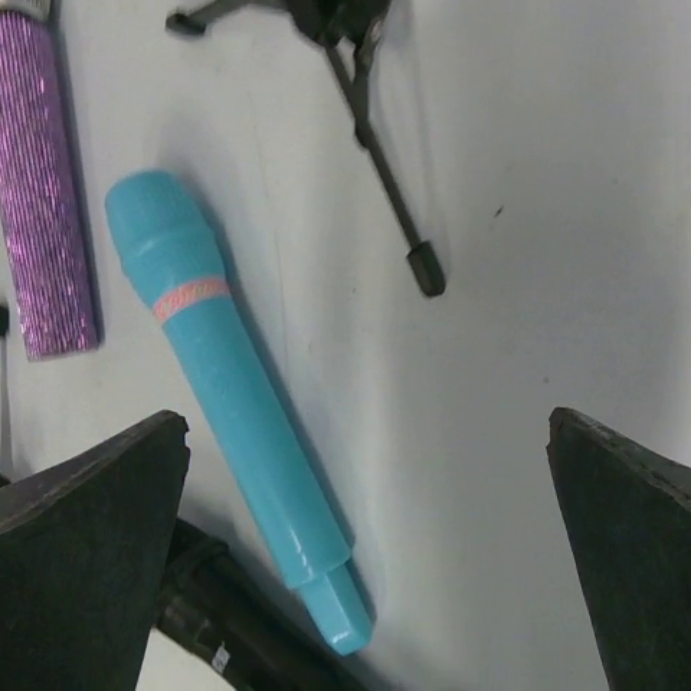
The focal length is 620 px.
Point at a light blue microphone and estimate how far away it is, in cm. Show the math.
Position in the image: (163, 233)
Endpoints: (129, 176), (368, 639)
Size in the image = √((368 − 129)² + (639 − 176)²) = 521 px
Real size ≈ 23.3 cm
Depth = focal length × real size / size in the image = 620 × 23.3 / 521 = 27.7 cm
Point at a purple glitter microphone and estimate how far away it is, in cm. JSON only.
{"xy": [15, 56], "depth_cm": 32.8}
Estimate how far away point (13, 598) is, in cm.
7.6
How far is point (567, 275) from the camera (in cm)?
23.7
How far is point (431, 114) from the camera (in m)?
0.26
